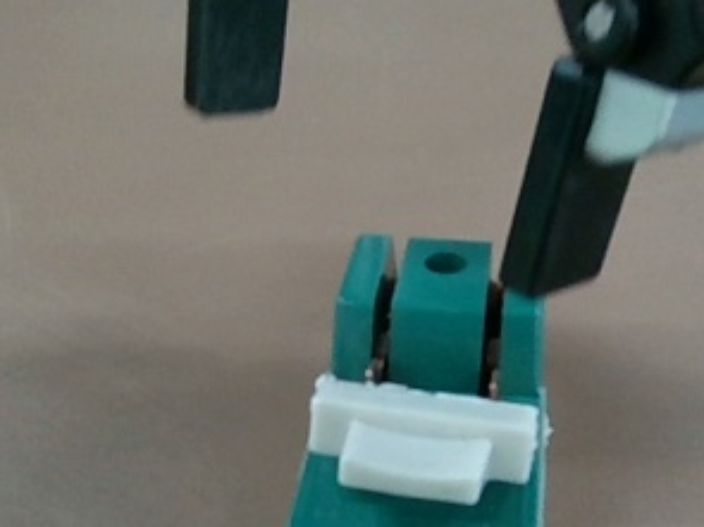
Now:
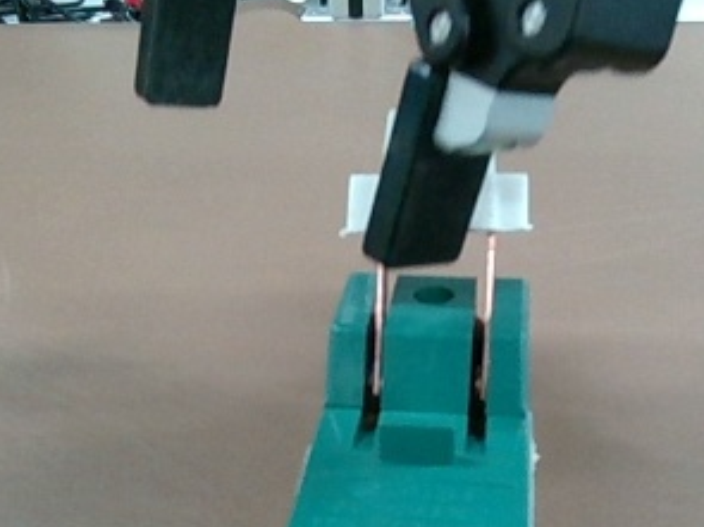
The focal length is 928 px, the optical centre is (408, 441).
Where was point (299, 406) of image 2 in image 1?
[306, 363]
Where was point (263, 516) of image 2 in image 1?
[268, 485]
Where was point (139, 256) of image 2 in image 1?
[144, 189]
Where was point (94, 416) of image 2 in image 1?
[96, 371]
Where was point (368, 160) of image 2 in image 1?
[386, 74]
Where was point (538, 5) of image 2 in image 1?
moved
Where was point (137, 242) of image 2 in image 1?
[141, 173]
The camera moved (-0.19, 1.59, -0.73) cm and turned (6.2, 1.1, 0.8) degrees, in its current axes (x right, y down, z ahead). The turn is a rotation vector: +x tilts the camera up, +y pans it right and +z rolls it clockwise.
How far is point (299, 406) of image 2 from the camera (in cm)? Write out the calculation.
Match in image 1: (306, 363)
Lens distortion: small
Without the rotation = (306, 363) rotated by (-6.2, -1.1, -0.8) degrees = (288, 465)
Parallax in y = 465 − 406 = 59 px
Pixels from centre = 465 − 441 = 24 px
Depth = (focal length × move down − pixels from centre × move ahead) ÷ parallax = (928 × 1.59 − 24 × (-0.73)) ÷ 59 = (1475.52 − (-17.52)) ÷ 59 = 1493.04 ÷ 59 = 25.3 cm
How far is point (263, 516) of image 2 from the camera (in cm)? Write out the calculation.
Match in image 1: (268, 485)
Lens distortion: small
Without the rotation = (268, 485) rotated by (-6.2, -1.1, -0.8) degrees = (249, 589)
Parallax in y = 589 − 516 = 73 px
Pixels from centre = 589 − 441 = 148 px
Depth = (focal length × move down − pixels from centre × move ahead) ÷ parallax = (928 × 1.59 − 148 × (-0.73)) ÷ 73 = (1475.52 − (-108.04)) ÷ 73 = 1583.56 ÷ 73 = 21.7 cm
